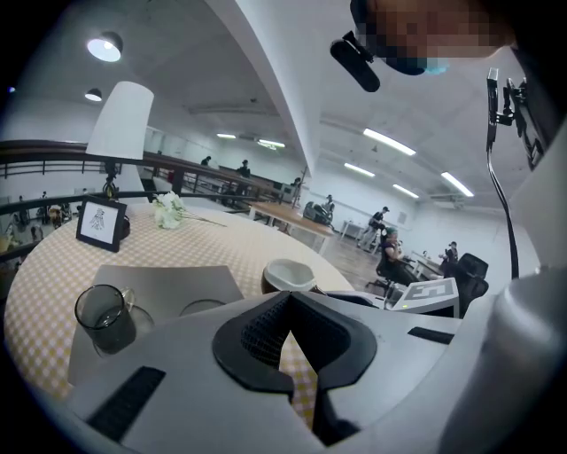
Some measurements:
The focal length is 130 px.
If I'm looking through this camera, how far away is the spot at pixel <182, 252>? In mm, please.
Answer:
Somewhere near 295 millimeters.
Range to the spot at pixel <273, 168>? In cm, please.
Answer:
Close to 509.2 centimeters.
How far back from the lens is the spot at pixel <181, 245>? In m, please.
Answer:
About 0.317 meters.
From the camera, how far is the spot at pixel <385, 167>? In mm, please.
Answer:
Approximately 4150 millimeters.
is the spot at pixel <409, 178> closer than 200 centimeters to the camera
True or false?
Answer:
False.
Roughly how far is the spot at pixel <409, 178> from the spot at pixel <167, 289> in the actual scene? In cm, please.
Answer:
Roughly 655.9 centimeters.
